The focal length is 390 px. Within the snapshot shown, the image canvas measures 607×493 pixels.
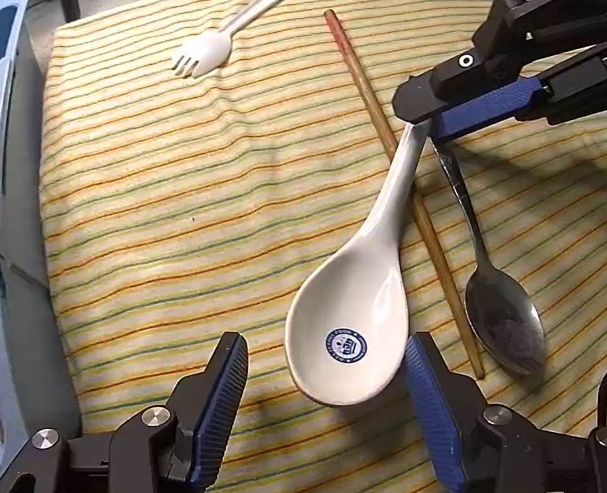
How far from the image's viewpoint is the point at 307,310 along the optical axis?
132 millimetres

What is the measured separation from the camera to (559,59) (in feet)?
0.705

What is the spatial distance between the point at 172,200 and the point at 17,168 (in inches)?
3.16

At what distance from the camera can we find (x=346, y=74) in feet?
0.647

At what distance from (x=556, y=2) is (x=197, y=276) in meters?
0.159

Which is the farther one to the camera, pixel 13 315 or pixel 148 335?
pixel 148 335

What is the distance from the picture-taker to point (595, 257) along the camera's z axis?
0.515 ft

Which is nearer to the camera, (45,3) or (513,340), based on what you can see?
(513,340)

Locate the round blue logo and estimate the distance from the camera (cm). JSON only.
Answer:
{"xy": [345, 345], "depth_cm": 12.9}

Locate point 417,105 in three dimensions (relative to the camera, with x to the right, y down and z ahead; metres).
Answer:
(0.046, -0.058, 0.147)

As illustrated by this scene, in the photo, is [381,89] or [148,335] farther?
[381,89]

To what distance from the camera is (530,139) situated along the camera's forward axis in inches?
7.27

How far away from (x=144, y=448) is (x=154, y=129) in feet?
0.505

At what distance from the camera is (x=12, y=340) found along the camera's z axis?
103mm

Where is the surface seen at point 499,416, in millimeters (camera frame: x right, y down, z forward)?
(42, 38, 72)

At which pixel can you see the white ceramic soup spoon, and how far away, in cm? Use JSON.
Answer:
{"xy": [357, 301], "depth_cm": 14.0}

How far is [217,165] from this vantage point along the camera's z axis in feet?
0.560

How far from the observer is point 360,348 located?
12.8cm

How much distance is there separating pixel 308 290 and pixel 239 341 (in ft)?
0.110
